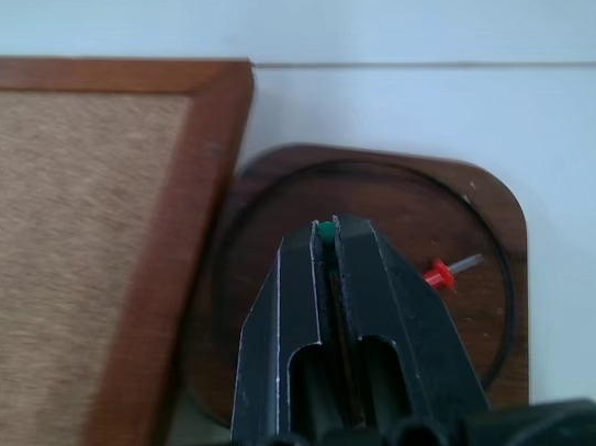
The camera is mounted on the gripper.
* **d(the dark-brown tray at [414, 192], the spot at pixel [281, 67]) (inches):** 3
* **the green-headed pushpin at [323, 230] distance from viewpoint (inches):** 4
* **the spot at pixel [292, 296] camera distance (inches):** 3
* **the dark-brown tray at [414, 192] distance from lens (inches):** 5
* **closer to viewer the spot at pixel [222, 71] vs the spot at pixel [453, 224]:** spot at pixel [453, 224]
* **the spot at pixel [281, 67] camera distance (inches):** 7
